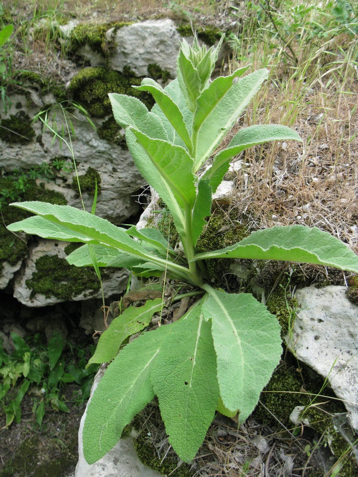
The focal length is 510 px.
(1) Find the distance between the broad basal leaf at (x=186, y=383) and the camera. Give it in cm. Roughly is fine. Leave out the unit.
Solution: 79
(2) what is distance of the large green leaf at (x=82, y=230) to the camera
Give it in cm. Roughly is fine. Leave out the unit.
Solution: 79
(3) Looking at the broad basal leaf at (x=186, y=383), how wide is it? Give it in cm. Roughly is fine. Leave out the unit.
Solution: 10
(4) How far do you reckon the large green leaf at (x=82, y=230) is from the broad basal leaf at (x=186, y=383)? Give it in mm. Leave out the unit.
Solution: 286
